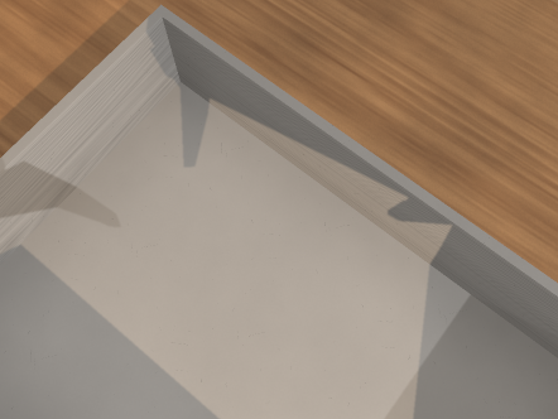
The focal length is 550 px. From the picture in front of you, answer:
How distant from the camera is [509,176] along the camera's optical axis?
0.285 meters

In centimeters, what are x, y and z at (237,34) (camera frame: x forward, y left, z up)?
(31.1, 2.3, 9.8)

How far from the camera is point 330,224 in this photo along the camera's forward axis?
272mm

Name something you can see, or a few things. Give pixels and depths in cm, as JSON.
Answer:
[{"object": "bin", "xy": [260, 338], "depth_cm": 25.4}]

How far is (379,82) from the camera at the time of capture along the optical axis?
0.302 metres

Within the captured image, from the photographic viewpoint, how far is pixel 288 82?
0.301m

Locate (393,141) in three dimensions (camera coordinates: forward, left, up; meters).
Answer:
(0.290, -0.060, 0.035)

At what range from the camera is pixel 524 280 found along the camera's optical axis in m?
0.216

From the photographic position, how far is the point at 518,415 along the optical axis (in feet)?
0.802

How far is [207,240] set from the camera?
0.268 meters

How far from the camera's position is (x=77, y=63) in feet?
0.995
